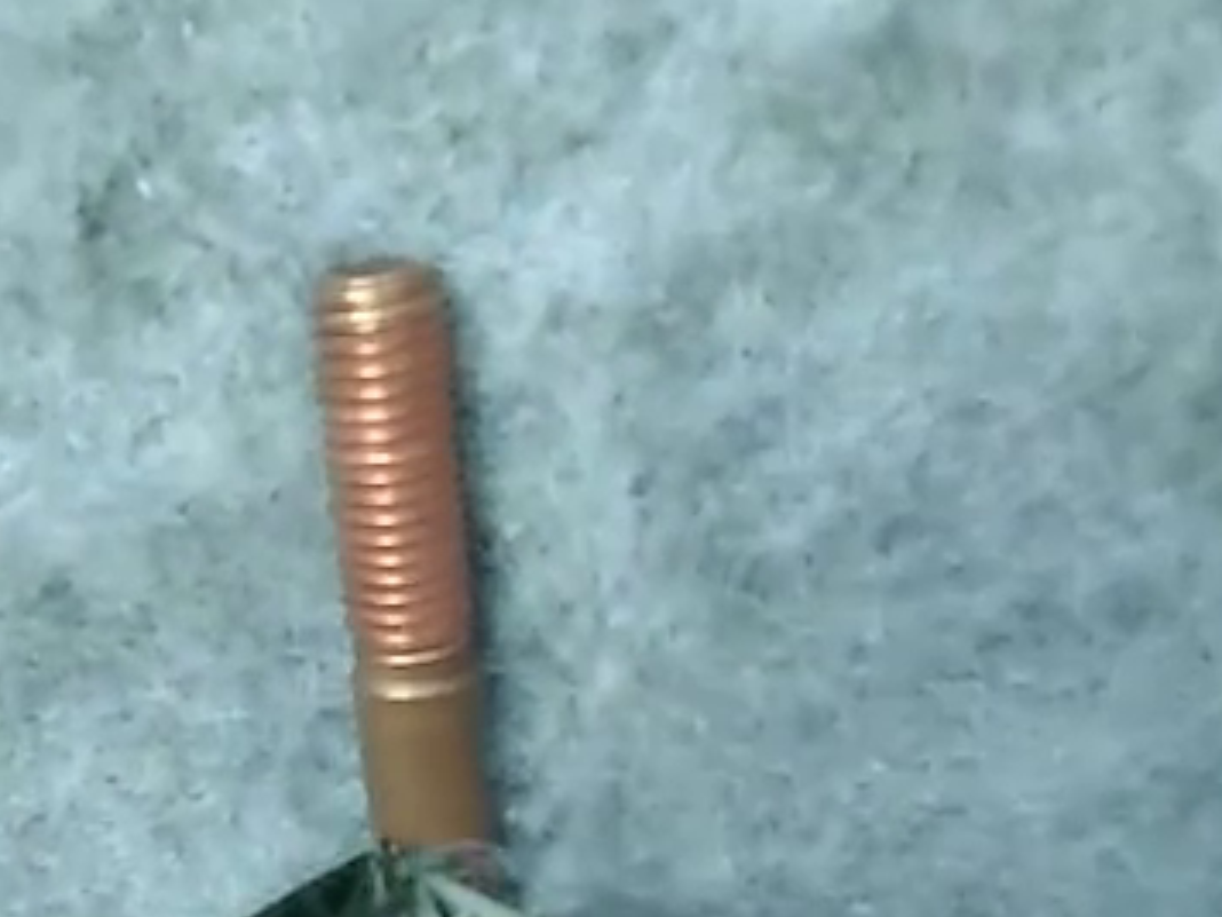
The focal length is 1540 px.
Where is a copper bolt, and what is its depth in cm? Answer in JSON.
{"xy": [379, 310], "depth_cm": 10.0}
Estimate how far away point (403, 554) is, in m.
0.108
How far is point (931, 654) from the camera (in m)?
0.113
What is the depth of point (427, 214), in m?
0.100
